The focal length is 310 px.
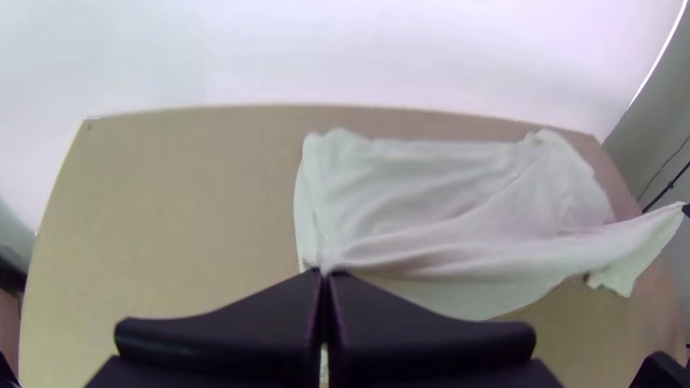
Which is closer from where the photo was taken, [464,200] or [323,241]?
[323,241]

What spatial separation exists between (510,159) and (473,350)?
53.7 centimetres

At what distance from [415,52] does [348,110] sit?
14.8 centimetres

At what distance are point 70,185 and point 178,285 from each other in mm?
224

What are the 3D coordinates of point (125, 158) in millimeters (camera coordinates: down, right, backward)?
(-48, -290, -335)

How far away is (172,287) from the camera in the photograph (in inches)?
10.24

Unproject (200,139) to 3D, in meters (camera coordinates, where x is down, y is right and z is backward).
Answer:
(-0.074, -0.192, -0.379)

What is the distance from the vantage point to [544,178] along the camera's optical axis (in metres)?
0.467

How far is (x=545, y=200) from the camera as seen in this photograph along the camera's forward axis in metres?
0.432

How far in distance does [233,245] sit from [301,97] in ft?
0.898

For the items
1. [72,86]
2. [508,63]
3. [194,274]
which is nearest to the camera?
[194,274]

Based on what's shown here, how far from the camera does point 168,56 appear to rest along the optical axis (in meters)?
0.356

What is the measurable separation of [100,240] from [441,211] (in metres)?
0.412

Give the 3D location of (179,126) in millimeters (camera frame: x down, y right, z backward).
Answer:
(-96, -231, -386)

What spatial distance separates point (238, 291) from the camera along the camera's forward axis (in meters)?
0.276

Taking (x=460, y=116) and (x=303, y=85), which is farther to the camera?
(x=460, y=116)

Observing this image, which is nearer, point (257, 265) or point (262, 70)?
point (257, 265)

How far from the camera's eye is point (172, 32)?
1.089 ft

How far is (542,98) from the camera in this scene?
59.3 cm

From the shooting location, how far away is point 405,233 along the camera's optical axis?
34.8cm

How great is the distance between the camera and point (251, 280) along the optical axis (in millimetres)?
285

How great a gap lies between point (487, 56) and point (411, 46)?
16.1cm

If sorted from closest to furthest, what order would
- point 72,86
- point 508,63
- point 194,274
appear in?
point 194,274 → point 72,86 → point 508,63
